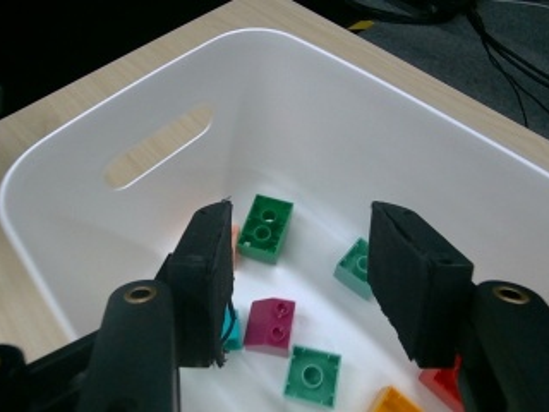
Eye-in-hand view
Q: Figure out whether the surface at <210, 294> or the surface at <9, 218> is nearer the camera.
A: The surface at <210, 294>.
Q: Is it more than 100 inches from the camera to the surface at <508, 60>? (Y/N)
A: N.
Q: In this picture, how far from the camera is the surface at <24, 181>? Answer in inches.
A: 6.9 inches.
